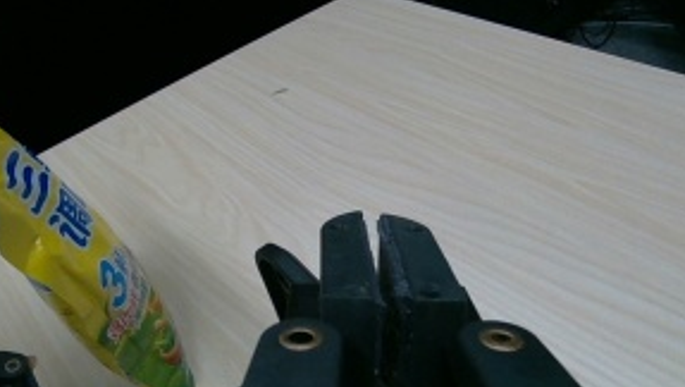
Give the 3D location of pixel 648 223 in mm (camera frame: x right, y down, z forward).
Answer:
(190, 19, 326)

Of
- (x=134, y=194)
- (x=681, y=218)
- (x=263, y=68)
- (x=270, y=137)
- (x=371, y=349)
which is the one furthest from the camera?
(x=263, y=68)

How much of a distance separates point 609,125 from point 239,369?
1.057 ft

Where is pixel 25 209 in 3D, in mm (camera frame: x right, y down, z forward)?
(-113, 6, 180)

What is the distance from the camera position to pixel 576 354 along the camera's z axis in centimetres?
26.6

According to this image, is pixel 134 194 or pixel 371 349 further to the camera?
pixel 134 194

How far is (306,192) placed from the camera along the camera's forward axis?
38.4cm

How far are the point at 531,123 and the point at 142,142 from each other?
0.330 metres

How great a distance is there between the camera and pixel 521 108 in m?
0.430

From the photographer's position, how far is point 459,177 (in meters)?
0.377

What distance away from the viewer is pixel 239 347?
29.1 centimetres

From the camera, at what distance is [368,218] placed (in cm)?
35.8

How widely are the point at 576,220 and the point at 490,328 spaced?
29.0cm

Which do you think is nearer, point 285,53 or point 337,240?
point 337,240

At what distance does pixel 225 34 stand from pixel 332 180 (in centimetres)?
113.1

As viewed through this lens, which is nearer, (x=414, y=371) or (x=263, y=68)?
(x=414, y=371)

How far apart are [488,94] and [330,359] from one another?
1.371 ft

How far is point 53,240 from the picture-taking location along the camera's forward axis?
19.1cm

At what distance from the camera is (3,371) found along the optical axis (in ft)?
0.576

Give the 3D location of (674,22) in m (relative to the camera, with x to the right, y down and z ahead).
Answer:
(0.964, -0.494, 1.564)

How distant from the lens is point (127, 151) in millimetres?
451

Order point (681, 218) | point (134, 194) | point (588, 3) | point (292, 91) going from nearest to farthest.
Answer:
point (681, 218) → point (134, 194) → point (292, 91) → point (588, 3)

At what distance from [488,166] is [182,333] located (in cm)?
24.0
